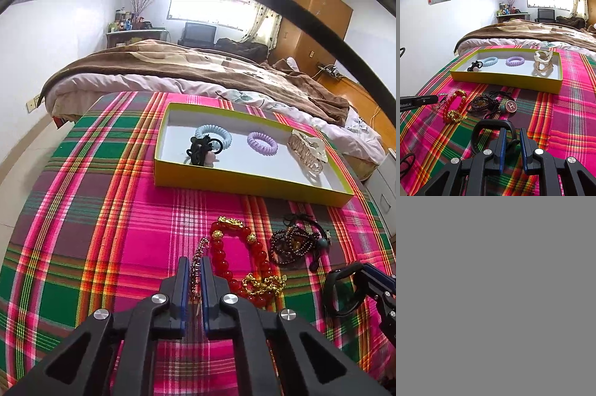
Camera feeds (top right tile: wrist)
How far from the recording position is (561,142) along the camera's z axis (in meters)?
0.118

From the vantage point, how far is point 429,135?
0.169 m

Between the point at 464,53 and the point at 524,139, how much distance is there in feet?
1.631

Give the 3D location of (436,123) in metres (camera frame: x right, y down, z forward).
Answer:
(-0.128, 0.049, 0.189)

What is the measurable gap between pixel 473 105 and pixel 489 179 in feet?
0.412

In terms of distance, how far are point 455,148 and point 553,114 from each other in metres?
0.165

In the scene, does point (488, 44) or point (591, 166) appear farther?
point (488, 44)

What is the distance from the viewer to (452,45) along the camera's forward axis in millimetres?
1417

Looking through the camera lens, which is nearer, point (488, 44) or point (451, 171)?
point (451, 171)

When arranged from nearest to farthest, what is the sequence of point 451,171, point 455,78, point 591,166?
point 451,171, point 591,166, point 455,78

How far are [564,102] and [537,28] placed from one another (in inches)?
43.09

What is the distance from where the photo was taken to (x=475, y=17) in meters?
1.596

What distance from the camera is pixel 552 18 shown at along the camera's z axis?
1.772m

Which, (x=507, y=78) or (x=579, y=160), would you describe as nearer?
(x=579, y=160)

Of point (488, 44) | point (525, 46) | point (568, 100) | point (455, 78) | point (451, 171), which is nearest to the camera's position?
point (451, 171)

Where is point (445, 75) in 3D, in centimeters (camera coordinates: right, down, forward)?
(-19.0, -8.2, 34.1)

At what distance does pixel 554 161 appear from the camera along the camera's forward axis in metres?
0.059

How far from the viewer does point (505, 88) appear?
0.724ft

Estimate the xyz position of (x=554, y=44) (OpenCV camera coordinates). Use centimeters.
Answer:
(35.0, -35.4, 55.1)

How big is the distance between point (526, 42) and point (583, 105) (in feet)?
1.988

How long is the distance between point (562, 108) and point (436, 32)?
64.77 inches

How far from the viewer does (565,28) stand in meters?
1.170

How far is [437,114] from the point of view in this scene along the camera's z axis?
0.206m
